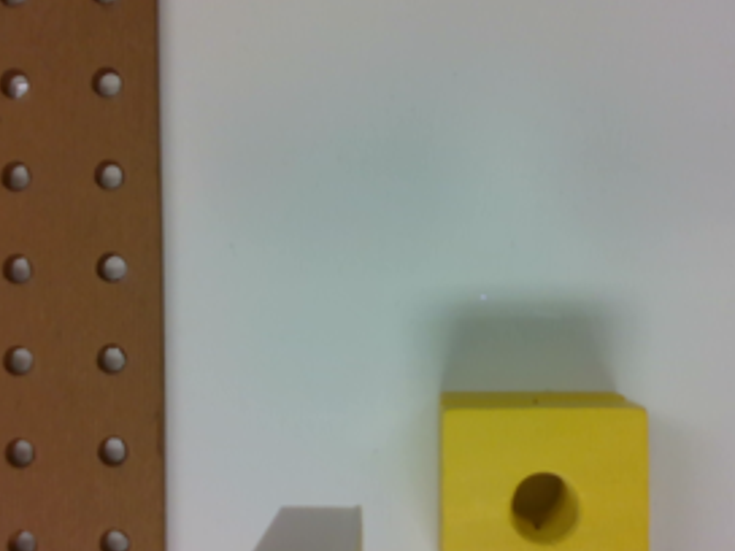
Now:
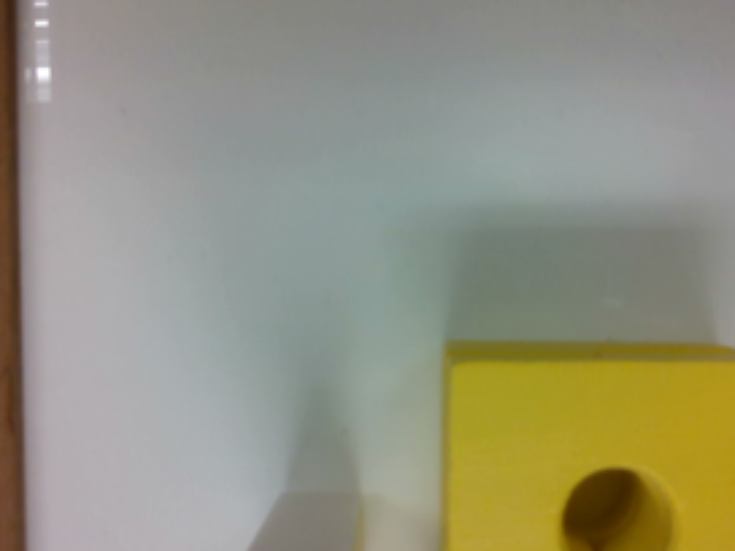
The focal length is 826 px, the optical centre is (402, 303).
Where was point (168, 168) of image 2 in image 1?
[260, 282]
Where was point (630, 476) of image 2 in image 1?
[555, 477]
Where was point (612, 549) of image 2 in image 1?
[546, 523]
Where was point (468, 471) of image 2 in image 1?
[454, 475]
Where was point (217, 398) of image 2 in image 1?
[292, 431]
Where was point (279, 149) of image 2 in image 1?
[332, 269]
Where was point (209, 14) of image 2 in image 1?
[286, 184]
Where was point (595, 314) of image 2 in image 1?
[537, 374]
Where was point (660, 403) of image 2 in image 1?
[569, 433]
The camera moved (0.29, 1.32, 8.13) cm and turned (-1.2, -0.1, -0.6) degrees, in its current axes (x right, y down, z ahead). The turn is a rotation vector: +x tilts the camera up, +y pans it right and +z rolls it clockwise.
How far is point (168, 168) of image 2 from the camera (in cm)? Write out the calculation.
Match in image 1: (260, 282)
Lens distortion: small
With the camera's turn undone = (260, 282) rotated by (1.2, 0.1, 0.6) degrees = (262, 263)
Shift in y = 263 − 168 = 95 px
Pixels from centre = 263 − 303 = -40 px
Depth = (focal length × move down − pixels from centre × move ahead) ÷ shift = (826 × 1.32 − (-40) × 8.13) ÷ 95 = (1090.32 − (-325.2)) ÷ 95 = 1415.52 ÷ 95 = 14.9 cm
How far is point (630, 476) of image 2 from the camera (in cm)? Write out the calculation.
Match in image 1: (555, 477)
Lens distortion: small
With the camera's turn undone = (555, 477) rotated by (1.2, 0.1, 0.6) degrees = (554, 461)
Shift in x = 554 − 630 = -76 px
Pixels from centre = 554 − 402 = 152 px
Depth = (focal length × move right − pixels from centre × move ahead) ÷ shift = (826 × 0.29 − 152 × 8.13) ÷ (-76) = (239.54 − 1235.76) ÷ (-76) = -996.22 ÷ (-76) = 13.1 cm
